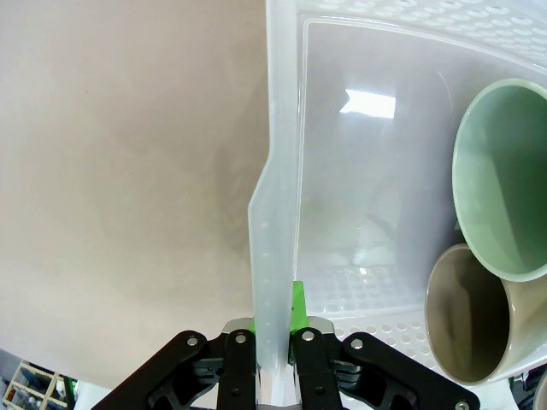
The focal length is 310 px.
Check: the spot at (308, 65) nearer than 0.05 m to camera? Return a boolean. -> False
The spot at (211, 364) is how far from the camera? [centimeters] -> About 9.2 cm from the camera.
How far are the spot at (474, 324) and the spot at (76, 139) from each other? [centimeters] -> I get 27.9 cm.
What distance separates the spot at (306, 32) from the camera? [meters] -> Around 0.124 m.
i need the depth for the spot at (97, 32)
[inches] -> The depth is 4.6 in.
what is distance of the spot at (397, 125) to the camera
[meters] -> It's about 0.148 m away.
